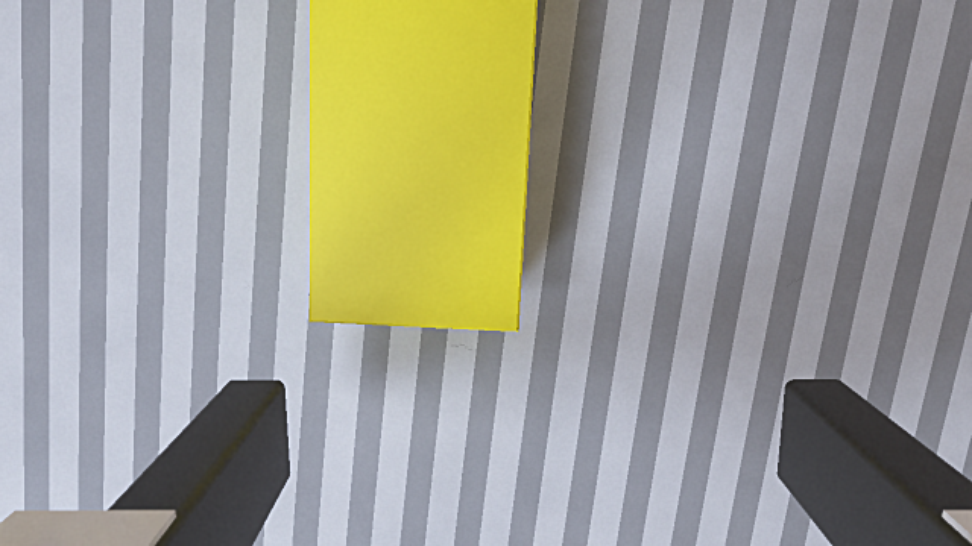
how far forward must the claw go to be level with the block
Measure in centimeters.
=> 0.6
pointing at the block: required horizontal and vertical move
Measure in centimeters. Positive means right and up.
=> -2.4, 5.7
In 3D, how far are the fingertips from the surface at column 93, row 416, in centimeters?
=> 13.4
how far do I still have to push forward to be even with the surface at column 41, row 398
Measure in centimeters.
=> 5.0
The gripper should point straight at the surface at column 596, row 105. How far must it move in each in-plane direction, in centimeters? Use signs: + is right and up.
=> 1.8, 6.9
